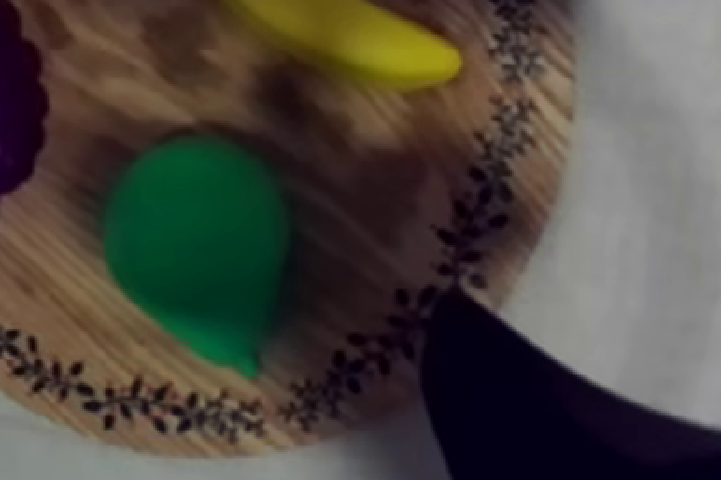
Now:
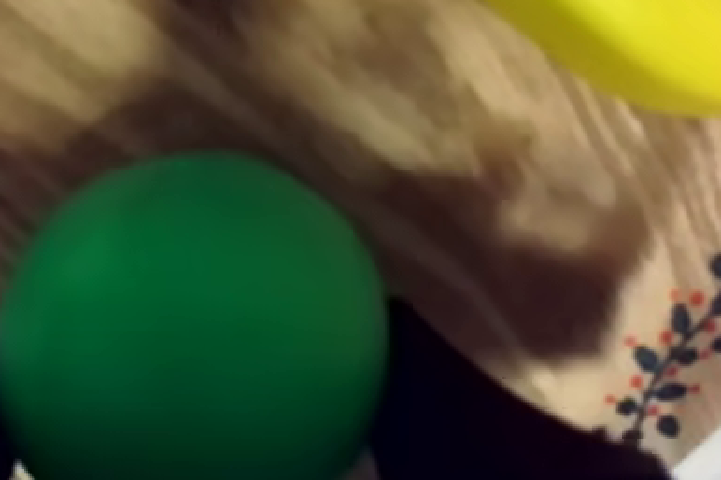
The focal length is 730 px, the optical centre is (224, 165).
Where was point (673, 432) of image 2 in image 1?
[482, 286]
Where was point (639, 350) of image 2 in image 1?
[440, 231]
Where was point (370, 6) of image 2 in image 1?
[259, 72]
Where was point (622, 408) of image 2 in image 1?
[441, 270]
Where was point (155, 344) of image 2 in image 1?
[155, 206]
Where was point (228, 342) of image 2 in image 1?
[185, 202]
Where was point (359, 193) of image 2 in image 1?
[267, 164]
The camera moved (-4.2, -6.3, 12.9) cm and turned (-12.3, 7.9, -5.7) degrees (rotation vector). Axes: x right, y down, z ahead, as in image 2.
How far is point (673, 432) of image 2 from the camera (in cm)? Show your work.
Same point in image 1: (482, 286)
Lens distortion: too large to triangulate
Depth: about 12.8 cm
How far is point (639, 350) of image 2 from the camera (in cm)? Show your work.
Same point in image 1: (440, 231)
Lens distortion: too large to triangulate
Depth: about 12.7 cm
